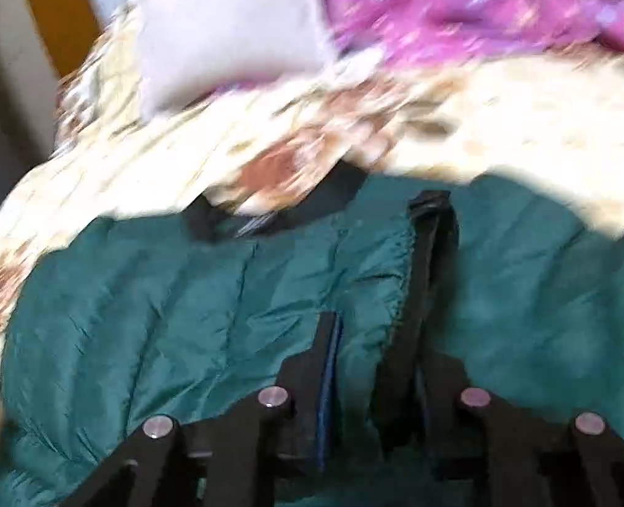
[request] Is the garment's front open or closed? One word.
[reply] Open
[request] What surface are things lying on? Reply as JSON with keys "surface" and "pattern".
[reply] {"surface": "bed", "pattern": "floral"}
[request] What depth does the camera see the green puffer jacket at (x=508, y=300) at in centimeters?
[reply] It's roughly 18.0 cm from the lens.
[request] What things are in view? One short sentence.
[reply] A green quilted jacket, a pale pillow, a bright pink-purple patterned fabric, a floral bedspread and black gripper jaws are in view.
